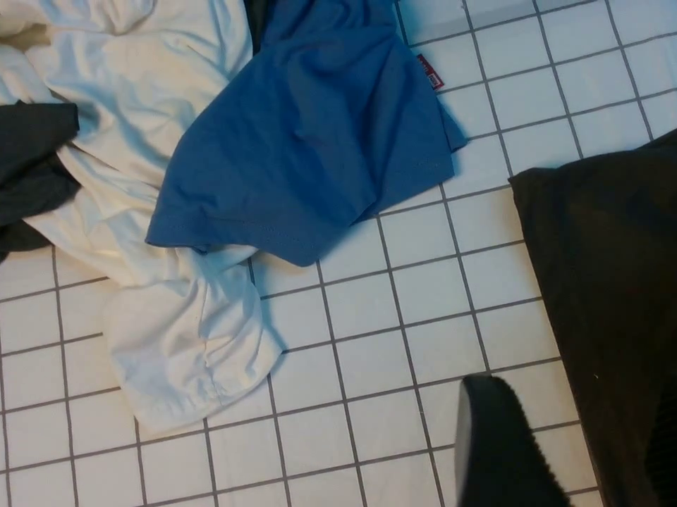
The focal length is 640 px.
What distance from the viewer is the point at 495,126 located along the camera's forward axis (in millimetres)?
447

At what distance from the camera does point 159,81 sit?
0.439 meters

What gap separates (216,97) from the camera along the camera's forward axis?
0.430 metres

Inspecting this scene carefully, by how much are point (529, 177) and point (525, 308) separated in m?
0.085

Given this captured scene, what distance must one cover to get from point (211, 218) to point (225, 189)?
0.022 meters

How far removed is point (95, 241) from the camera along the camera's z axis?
17.04 inches

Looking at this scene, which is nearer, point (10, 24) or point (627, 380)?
point (627, 380)

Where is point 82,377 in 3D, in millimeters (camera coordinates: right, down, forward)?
(-180, 87, 449)

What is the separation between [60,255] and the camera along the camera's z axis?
472 millimetres

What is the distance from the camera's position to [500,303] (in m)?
0.420

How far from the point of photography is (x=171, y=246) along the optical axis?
411 millimetres

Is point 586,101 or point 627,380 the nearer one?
point 627,380

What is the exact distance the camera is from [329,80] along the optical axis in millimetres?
428

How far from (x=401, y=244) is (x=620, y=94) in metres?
0.182

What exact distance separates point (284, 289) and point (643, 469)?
34.3cm

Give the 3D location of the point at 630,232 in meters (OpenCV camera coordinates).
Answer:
(0.182, -0.013, 0.400)

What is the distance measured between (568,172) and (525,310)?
0.092m

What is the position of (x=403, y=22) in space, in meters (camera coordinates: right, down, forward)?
(0.047, -0.171, 0.473)

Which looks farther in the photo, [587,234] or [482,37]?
[482,37]

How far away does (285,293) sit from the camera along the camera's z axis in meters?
0.442
